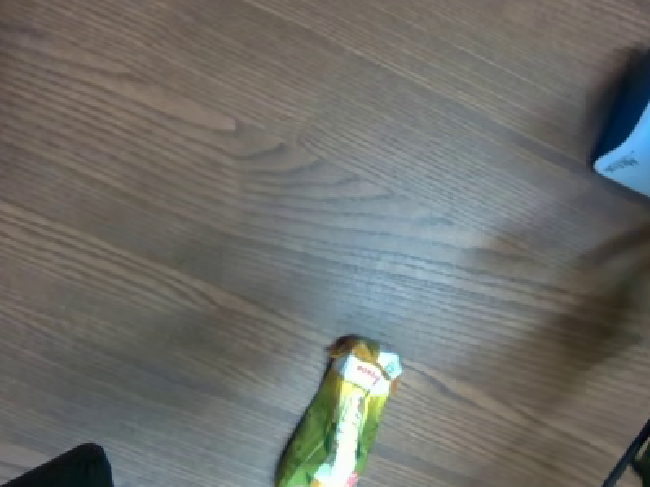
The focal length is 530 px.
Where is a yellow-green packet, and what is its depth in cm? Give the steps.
Position in the image: (329, 447)
Endpoints: (303, 416), (372, 443)
Span in the image = √((372 - 303)² + (443 - 416)²) = 74 px
Actual span ≈ 5.6 cm
Distance from the camera = focal length · actual span / span in the image = 530 · 5.6 / 74 = 40.1 cm
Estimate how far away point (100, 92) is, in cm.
38.4
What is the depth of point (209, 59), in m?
0.397
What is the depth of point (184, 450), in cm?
40.3
